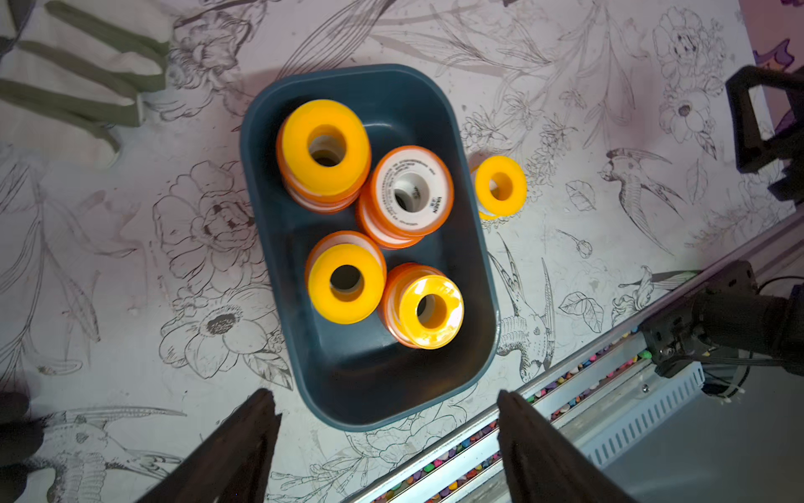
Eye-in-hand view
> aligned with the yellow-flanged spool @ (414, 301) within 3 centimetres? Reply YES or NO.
NO.
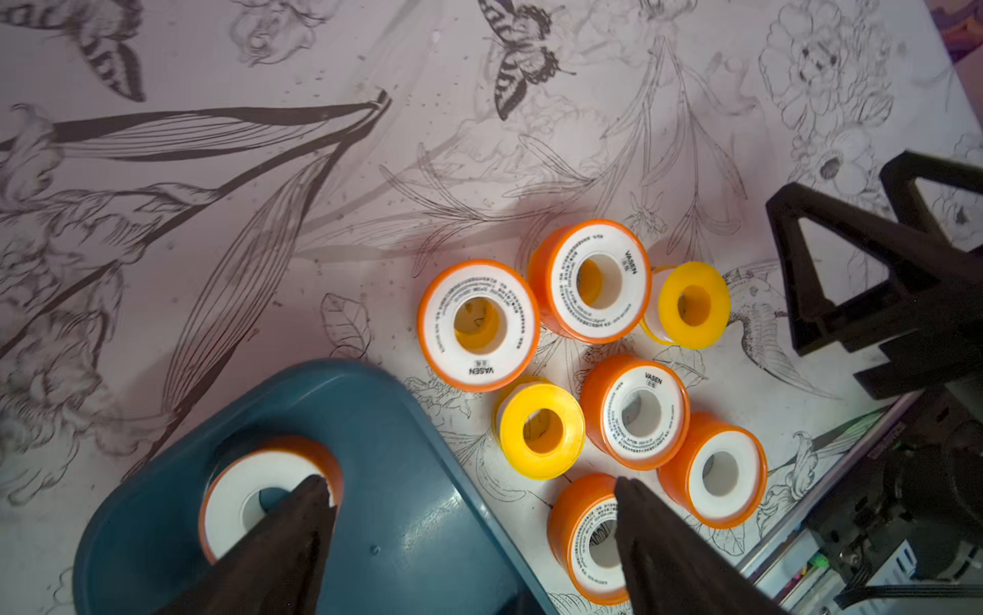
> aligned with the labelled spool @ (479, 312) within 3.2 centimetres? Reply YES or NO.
YES.
